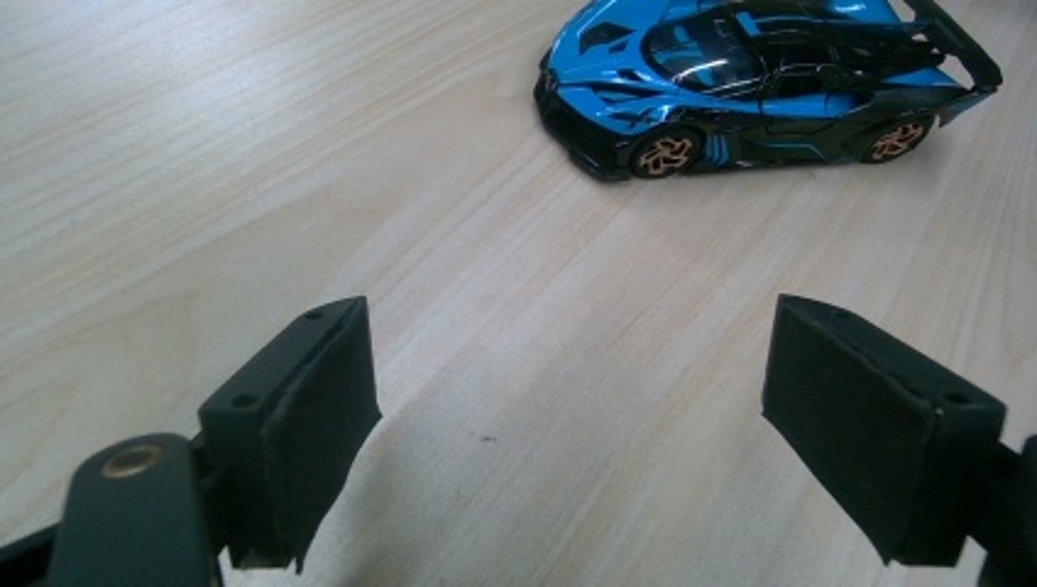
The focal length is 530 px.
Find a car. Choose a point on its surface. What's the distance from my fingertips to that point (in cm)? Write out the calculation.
Where the fingertips would meet: at (564, 329), depth ≈ 11.4 cm
Car: at (688, 84), depth ≈ 16.5 cm
Ahead = object depth - fingertip depth = 16.5 - 11.4 = 5.1 cm
Right of the fingertips ≈ 4.3 cm
Down from the fingertips ≈ -7.3 cm
Straight-line distance = √(ahead² + right² + down²) = √(5.1² + 4.3² + (-7.3)²) = 9.9 cm
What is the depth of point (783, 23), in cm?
16.8
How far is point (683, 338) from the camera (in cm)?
14.9
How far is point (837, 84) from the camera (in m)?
0.170
